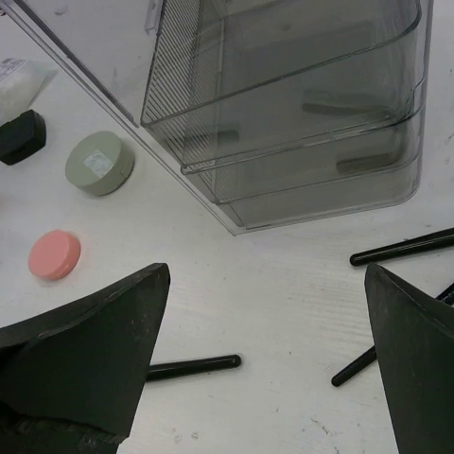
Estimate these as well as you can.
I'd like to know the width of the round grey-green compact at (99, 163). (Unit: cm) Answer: It measures about 7.1 centimeters.
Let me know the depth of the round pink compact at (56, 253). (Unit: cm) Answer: Approximately 39.9 centimeters.
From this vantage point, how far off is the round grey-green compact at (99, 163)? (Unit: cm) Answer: 41.8 centimeters.
